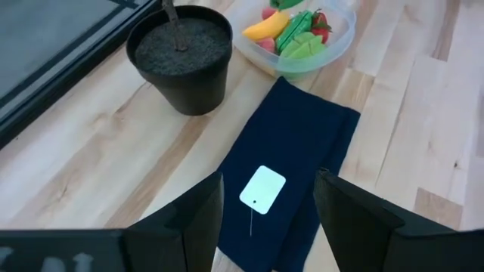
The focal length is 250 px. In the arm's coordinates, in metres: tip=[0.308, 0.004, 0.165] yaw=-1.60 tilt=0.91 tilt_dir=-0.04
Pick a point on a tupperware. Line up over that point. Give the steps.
Tupperware: at (298, 64)
Where the gripper would land: (253, 242)
Error right in the picture ≈ 0.064 m
Error up in the picture ≈ 0.218 m
Picture right, in the arm's axes = (cos(yaw), sin(yaw)) = (cos(-1.60), sin(-1.60)) = (-0.029, -1.000)
Picture up, in the arm's axes = (-sin(yaw), cos(yaw)) = (1.000, -0.029)
Move = error right × picture right + error up × picture up = 0.064 × (-0.029, -1.000) + 0.218 × (1.000, -0.029) = (0.216, -0.070) m
Target = tip + move = (0.308, 0.004) + (0.216, -0.070) = (0.524, -0.066) m
Length of the move = √(0.216² + (-0.070)²) = 0.227 m
Lined up before moving (within 0.02 m)? 0.227 ≥ 0.02, so no
